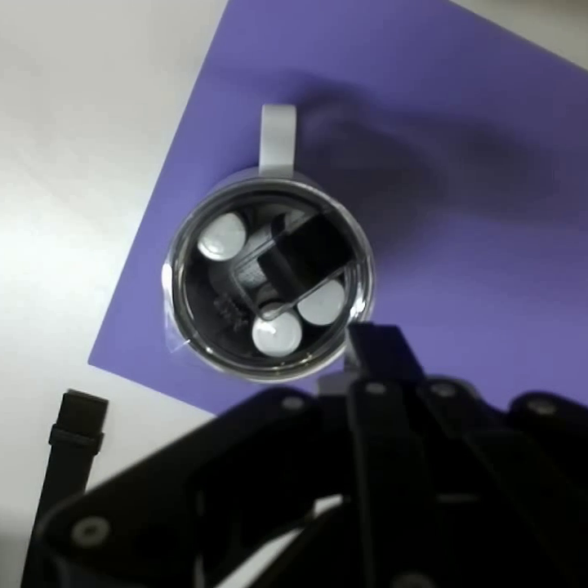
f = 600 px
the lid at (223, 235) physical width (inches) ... 0.8
